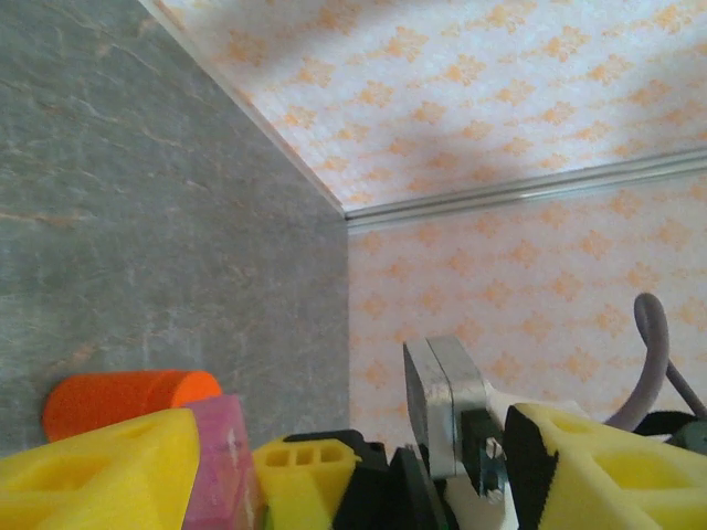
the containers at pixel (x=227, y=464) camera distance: 5.8 in.
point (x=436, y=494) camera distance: 7.3 in.
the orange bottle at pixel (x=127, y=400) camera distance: 10.6 in.
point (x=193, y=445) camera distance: 3.5 in.
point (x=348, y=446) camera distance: 7.9 in.
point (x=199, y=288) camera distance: 17.9 in.
